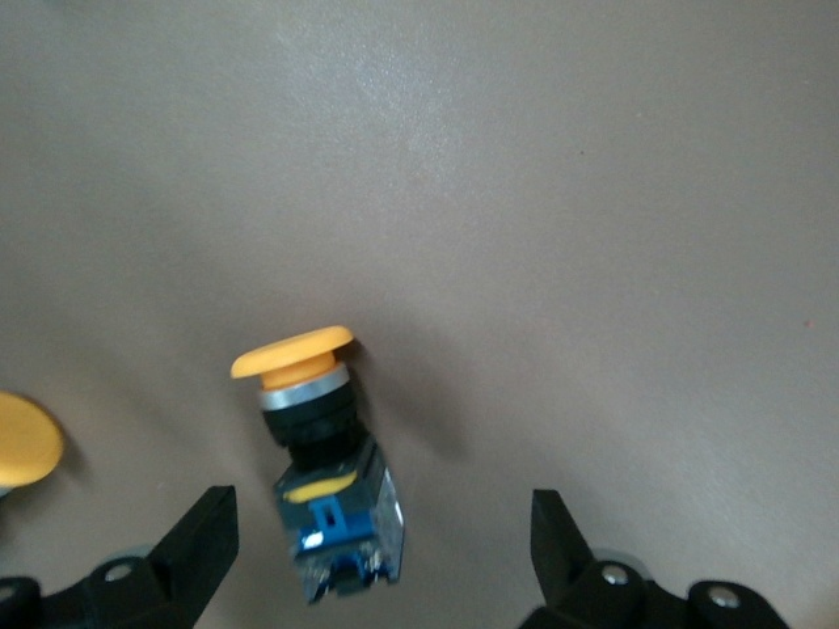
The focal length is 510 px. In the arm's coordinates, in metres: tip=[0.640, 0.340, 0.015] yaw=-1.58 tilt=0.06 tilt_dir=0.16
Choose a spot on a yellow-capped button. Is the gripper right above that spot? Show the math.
Yellow-capped button: pixel (321, 459)
Where the gripper would land: (389, 501)
Error right in the image ≈ -0.019 m
Error up in the image ≈ 0.017 m
Image right, in the arm's axes = (cos(yaw), sin(yaw)) = (cos(-1.58), sin(-1.58)) = (-0.009, -1.000)
Image up, in the arm's axes = (-sin(yaw), cos(yaw)) = (1.000, -0.009)
Move = error right * image right + error up * image up = -0.019 * (-0.009, -1.000) + 0.017 * (1.000, -0.009) = (0.017, 0.019) m
Goal = tip + move = (0.640, 0.340) + (0.017, 0.019) = (0.657, 0.359) m
Distance to move = sqrt(0.017^2 + 0.019^2) = 0.025 m
Lined up (within 0.02 m)? 0.025 >= 0.02, so no
